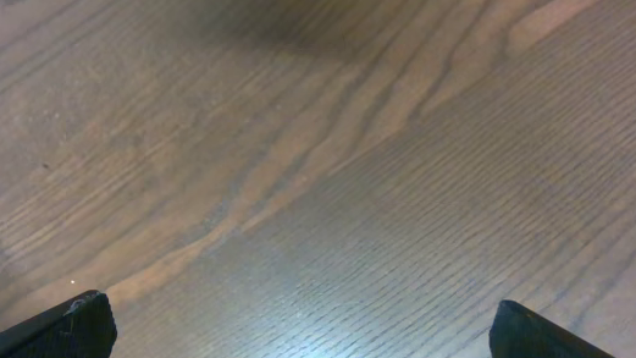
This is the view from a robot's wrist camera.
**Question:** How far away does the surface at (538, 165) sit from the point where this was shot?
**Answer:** 27.5 centimetres

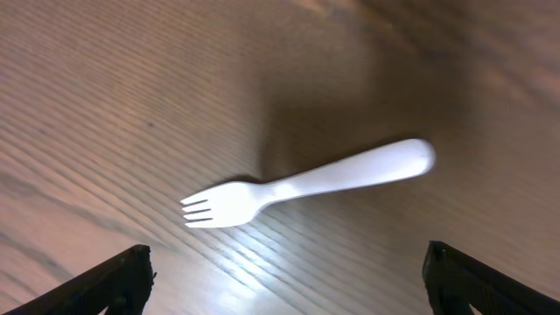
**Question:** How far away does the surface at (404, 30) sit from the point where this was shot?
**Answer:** 17.4 centimetres

